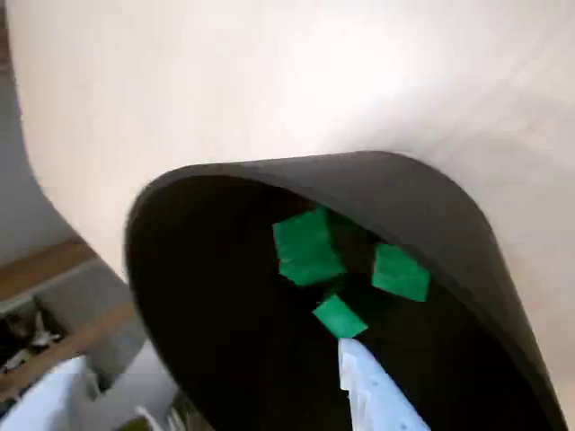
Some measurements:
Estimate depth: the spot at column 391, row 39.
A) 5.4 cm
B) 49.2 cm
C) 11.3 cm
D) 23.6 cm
C)
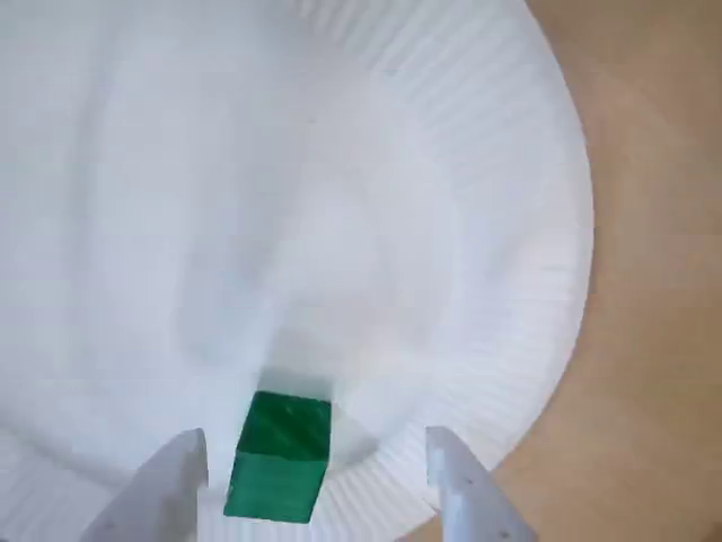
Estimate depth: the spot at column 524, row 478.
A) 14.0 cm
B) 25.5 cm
A)
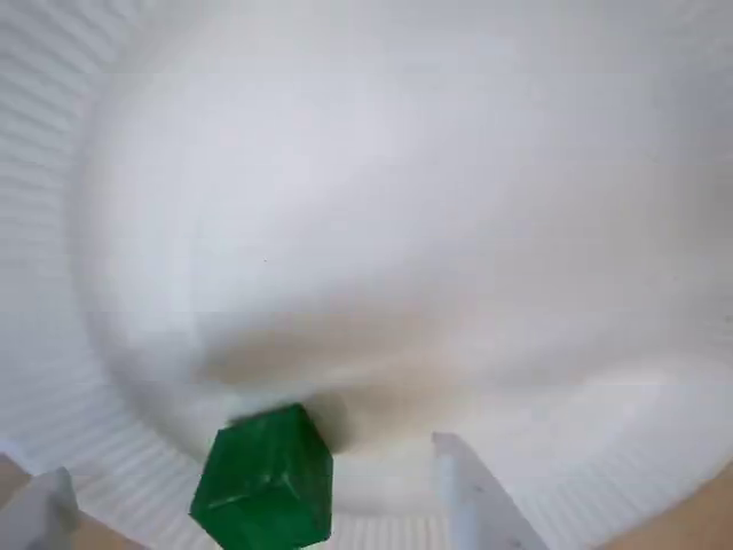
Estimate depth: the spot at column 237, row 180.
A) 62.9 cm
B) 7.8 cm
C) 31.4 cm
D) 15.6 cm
B)
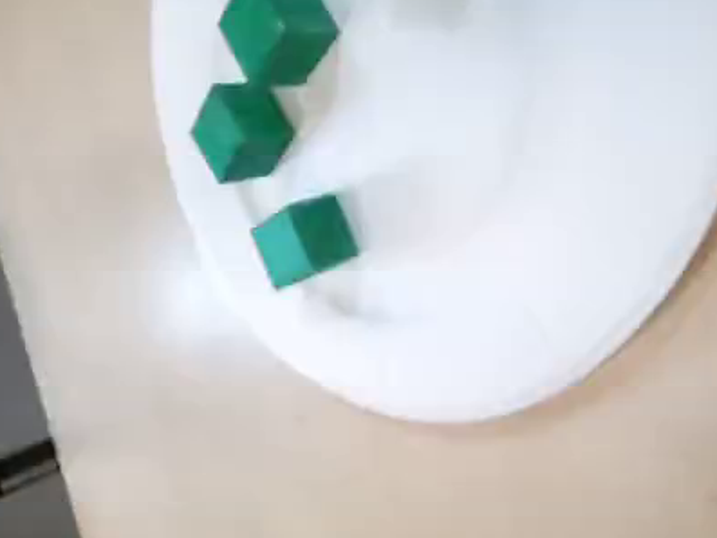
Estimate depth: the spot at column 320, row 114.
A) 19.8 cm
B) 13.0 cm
A)
